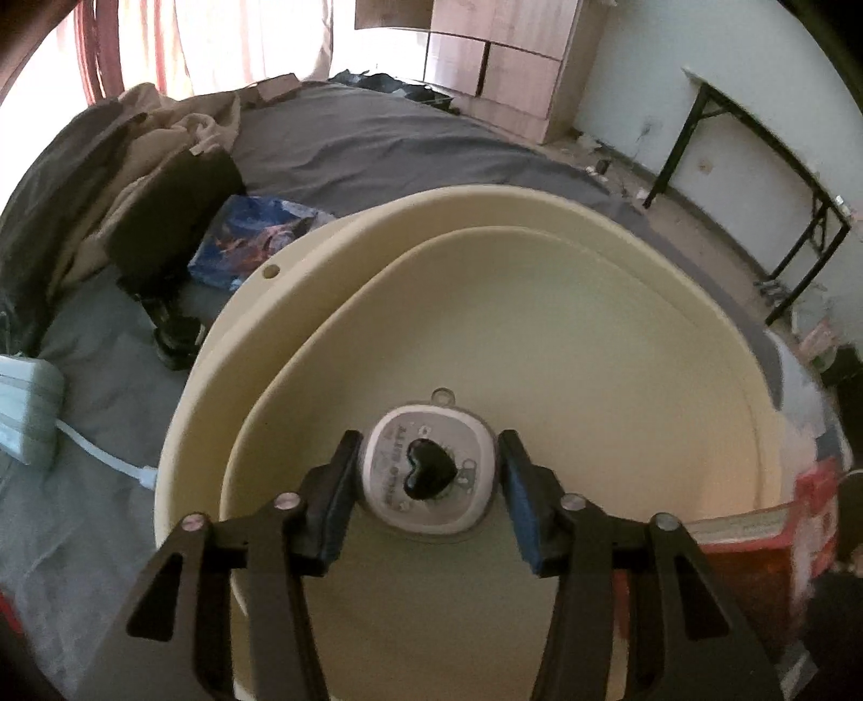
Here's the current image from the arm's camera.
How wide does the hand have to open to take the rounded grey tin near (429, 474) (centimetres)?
4.0 centimetres
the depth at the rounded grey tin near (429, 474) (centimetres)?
8.9 centimetres
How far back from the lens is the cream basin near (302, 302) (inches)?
4.5 inches
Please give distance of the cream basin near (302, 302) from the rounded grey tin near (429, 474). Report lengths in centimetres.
7.3 centimetres
